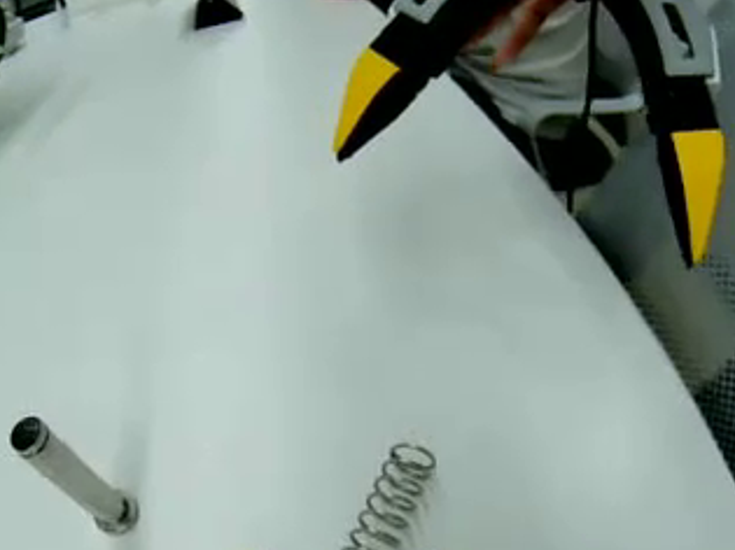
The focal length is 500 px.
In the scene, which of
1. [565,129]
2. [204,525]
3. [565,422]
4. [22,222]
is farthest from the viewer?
[565,129]

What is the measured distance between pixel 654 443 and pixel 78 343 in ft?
0.823

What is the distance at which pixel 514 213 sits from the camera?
26.2 centimetres

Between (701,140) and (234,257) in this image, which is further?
(234,257)

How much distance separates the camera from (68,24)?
907mm

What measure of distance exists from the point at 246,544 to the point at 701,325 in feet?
0.696

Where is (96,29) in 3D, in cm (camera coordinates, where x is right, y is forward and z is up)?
(-51.0, 77.1, 49.7)

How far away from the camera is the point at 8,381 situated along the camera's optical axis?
0.602 feet

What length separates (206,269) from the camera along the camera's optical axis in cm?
23.4

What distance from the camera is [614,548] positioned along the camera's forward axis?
0.130 m

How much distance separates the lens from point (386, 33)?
19.7cm

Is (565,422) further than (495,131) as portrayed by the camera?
No

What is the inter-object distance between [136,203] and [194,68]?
0.859 ft

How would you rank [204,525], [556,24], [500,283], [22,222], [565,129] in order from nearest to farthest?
[204,525] < [500,283] < [22,222] < [556,24] < [565,129]

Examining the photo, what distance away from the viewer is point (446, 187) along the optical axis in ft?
0.920

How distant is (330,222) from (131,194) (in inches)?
5.41

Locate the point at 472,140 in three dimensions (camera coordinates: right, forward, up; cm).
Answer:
(7.1, 32.3, 9.2)

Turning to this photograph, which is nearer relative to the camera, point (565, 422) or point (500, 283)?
point (565, 422)

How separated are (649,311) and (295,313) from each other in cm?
17.0

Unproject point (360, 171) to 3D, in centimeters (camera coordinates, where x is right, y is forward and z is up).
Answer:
(-0.4, 29.4, 6.3)

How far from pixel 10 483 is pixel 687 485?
26.4 cm

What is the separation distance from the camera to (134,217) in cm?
27.0

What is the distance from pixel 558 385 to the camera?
0.592 ft
